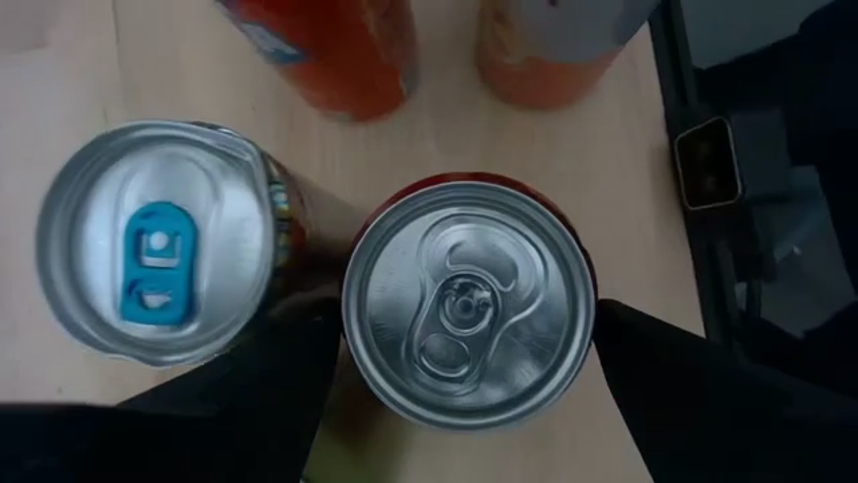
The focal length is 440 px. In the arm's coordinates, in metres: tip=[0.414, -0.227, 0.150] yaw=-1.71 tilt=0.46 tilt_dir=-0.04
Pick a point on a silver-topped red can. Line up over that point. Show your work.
Silver-topped red can: pixel (468, 303)
Where the gripper would land: (472, 321)
Error right in the picture ≈ -0.001 m
Error up in the picture ≈ 0.005 m
Picture right, in the arm's axes = (cos(yaw), sin(yaw)) = (cos(-1.71), sin(-1.71)) = (-0.139, -0.990)
Picture up, in the arm's axes = (-sin(yaw), cos(yaw)) = (0.990, -0.139)
Move = error right × picture right + error up × picture up = -0.001 × (-0.139, -0.990) + 0.005 × (0.990, -0.139) = (0.005, 0.000) m
Goal = tip + move = (0.414, -0.227) + (0.005, 0.000) = (0.419, -0.227) m
Length of the move = √(0.005² + 0.000²) = 0.005 m
Already lined up (within 0.02 m)? 0.005 < 0.02, so yes
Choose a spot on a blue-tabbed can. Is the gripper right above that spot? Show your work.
Blue-tabbed can: pixel (158, 243)
Where the gripper would land: (472, 321)
Error right in the picture ≈ -0.064 m
Error up in the picture ≈ 0.017 m
Picture right, in the arm's axes = (cos(yaw), sin(yaw)) = (cos(-1.71), sin(-1.71)) = (-0.139, -0.990)
Picture up, in the arm's axes = (-sin(yaw), cos(yaw)) = (0.990, -0.139)
Move = error right × picture right + error up × picture up = -0.064 × (-0.139, -0.990) + 0.017 × (0.990, -0.139) = (0.026, 0.061) m
Goal = tip + move = (0.414, -0.227) + (0.026, 0.061) = (0.440, -0.166) m
Length of the move = √(0.026² + 0.061²) = 0.066 m
Lined up (within 0.02 m)? 0.066 ≥ 0.02, so no
